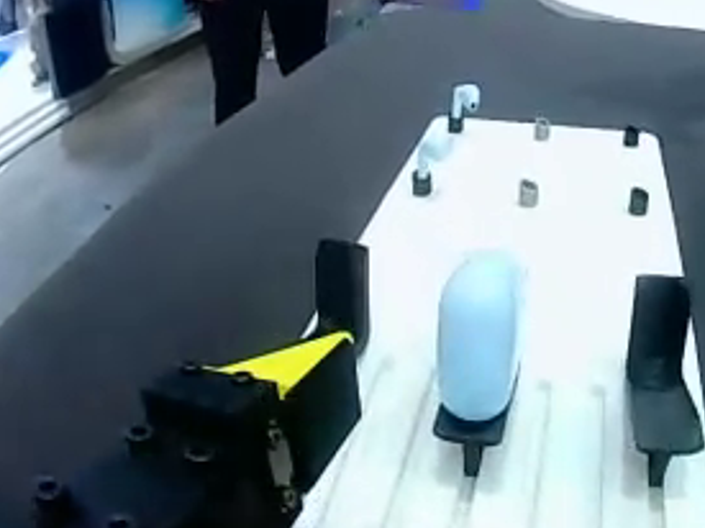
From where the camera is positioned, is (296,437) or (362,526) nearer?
(296,437)

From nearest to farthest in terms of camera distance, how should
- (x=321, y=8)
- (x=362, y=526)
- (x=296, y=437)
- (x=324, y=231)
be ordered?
(x=296, y=437), (x=362, y=526), (x=324, y=231), (x=321, y=8)

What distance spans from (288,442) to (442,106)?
1.191ft

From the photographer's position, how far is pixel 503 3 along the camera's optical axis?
4.270 ft

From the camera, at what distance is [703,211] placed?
0.25 metres

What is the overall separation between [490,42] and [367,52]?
13.4 cm

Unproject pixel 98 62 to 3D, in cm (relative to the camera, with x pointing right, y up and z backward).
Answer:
(-145.4, 93.4, -256.8)

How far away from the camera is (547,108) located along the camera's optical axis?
38.3 cm

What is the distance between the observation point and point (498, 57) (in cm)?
48.7

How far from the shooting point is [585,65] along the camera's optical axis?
1.479 ft

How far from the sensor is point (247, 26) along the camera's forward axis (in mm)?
1231

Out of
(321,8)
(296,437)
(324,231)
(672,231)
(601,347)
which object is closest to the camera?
(296,437)

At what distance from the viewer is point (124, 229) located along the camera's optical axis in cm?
32.2

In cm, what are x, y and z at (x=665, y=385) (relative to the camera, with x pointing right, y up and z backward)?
(9.8, -4.5, -15.4)

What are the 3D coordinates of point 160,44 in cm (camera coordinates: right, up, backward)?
(-121.6, 116.2, -287.8)

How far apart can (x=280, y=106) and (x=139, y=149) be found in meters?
1.85

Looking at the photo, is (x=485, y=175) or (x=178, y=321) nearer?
(x=178, y=321)

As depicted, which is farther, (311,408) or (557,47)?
(557,47)

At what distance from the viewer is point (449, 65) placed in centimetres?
48.4

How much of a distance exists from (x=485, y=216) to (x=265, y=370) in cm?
19.6

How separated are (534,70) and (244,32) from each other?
984 mm

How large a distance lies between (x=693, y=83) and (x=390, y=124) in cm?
27.8

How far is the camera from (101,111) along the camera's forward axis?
251.5 centimetres
